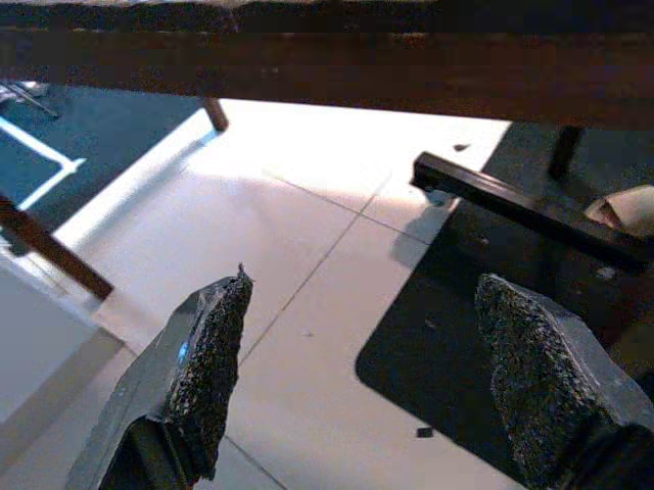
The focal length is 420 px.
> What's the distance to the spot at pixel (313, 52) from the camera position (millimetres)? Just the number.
231
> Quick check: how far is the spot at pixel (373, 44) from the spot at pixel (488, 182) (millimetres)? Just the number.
677
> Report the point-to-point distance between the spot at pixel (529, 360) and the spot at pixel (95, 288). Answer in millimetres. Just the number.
1065
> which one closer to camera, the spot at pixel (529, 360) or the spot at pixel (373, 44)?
spot at pixel (529, 360)
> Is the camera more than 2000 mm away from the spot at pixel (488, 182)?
No.
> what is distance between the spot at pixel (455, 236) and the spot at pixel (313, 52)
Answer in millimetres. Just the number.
816
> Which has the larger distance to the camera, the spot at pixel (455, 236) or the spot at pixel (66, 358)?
spot at pixel (455, 236)
